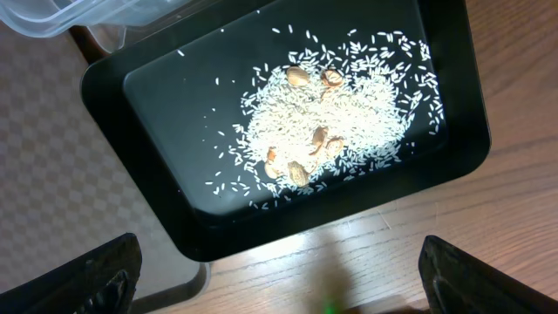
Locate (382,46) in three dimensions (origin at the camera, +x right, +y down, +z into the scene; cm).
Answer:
(8.5, -8.7, 22.5)

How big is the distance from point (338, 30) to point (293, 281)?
25.8 cm

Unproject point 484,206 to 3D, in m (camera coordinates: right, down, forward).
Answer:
(0.205, 0.050, 0.275)

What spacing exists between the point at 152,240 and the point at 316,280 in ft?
0.602

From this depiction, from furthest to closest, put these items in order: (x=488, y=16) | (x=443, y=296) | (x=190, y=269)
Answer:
(x=190, y=269) > (x=488, y=16) > (x=443, y=296)

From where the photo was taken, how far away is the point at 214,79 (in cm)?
23.8

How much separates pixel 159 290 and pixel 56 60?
25.3 cm

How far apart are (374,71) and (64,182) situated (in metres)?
0.308

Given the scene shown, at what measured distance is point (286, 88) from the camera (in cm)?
23.5

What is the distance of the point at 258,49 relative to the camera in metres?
0.228

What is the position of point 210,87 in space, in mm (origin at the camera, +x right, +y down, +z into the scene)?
(-56, -58, 240)

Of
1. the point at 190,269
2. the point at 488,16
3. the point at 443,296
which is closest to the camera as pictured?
the point at 443,296

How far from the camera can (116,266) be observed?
0.269 feet

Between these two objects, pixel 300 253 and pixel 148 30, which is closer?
pixel 148 30

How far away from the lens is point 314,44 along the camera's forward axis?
0.741 feet

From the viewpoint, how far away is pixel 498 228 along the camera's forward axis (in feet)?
0.931

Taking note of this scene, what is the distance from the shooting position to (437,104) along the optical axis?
240 mm

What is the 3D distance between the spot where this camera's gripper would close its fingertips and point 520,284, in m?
0.064

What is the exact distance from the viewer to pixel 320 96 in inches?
9.31

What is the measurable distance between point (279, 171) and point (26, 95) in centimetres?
23.3

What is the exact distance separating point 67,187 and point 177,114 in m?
0.140

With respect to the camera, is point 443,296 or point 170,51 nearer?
point 443,296

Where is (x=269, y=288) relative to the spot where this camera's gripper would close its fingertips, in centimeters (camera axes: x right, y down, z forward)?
(-0.7, 11.5, 22.5)

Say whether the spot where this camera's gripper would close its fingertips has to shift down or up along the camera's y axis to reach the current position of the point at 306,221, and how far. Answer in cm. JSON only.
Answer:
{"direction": "down", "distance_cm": 2.3}

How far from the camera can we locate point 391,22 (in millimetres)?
219

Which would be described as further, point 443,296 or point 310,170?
point 310,170

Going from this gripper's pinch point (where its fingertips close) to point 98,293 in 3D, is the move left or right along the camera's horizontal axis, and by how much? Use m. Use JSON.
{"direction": "left", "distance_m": 0.048}
